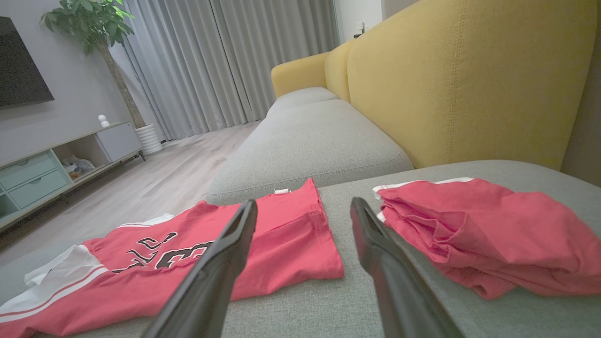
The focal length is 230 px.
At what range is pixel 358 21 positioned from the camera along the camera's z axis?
2062mm

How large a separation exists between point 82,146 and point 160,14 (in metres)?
2.138

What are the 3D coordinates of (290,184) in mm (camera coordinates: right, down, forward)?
(-24, -7, 572)

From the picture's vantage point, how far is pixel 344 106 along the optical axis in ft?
3.790

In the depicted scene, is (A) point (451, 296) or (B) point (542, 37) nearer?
(A) point (451, 296)

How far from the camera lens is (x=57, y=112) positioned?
7.151 feet

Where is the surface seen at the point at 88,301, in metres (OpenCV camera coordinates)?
(-0.232, 0.125, 0.242)

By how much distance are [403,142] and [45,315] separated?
2.619ft

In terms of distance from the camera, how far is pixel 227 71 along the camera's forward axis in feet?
11.043

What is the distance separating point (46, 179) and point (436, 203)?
2.582 m

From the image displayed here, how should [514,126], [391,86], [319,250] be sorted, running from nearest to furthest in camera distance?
[319,250]
[514,126]
[391,86]

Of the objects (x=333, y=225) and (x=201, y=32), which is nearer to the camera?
(x=333, y=225)

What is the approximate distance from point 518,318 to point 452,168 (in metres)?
0.292

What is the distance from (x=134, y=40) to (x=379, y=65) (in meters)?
3.907

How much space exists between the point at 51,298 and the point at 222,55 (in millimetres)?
3731

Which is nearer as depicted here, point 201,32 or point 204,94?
point 201,32

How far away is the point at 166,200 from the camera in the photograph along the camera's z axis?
1.543m

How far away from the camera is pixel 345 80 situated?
1.520 meters

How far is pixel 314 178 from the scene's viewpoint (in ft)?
1.858

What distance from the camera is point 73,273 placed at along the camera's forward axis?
0.271m

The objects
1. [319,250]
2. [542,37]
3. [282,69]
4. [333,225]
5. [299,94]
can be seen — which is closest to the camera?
[319,250]

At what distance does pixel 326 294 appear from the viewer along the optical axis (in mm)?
207

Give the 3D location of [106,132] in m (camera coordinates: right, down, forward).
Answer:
(-1.975, -0.568, 2.303)
